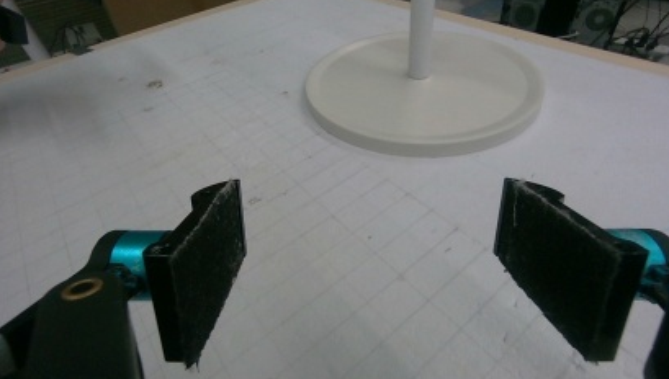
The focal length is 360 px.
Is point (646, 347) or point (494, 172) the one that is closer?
point (646, 347)

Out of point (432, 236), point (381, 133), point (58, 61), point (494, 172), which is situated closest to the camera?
point (432, 236)

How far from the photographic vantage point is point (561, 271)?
78 millimetres

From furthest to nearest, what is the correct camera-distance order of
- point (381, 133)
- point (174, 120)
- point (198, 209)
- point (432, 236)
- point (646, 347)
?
point (174, 120)
point (381, 133)
point (432, 236)
point (646, 347)
point (198, 209)

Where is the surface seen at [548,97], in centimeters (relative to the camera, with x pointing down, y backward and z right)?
(-7.8, -29.8, 18.1)

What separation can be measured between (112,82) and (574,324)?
1.547 feet

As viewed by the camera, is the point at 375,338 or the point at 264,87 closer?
the point at 375,338

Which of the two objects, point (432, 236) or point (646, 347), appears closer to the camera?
point (646, 347)

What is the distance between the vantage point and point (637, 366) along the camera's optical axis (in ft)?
0.488

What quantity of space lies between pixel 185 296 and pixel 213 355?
11.9 cm

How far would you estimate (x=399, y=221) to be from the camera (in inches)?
8.54

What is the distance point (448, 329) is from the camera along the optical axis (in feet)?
0.549

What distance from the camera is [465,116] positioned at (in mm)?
269

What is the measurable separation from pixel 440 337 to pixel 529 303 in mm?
48

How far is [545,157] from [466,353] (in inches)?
6.12

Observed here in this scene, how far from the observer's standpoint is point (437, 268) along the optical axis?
0.191m

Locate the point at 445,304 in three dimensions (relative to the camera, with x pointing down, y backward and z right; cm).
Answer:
(5.7, -17.6, 5.5)

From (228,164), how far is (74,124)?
18.8 cm

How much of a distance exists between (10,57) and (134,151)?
2.370 m

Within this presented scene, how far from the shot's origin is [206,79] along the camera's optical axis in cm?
38.6

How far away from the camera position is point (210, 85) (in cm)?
37.2

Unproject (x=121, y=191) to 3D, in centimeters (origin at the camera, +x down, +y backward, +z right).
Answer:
(0.2, -26.2, -15.8)

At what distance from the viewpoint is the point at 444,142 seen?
0.250 metres
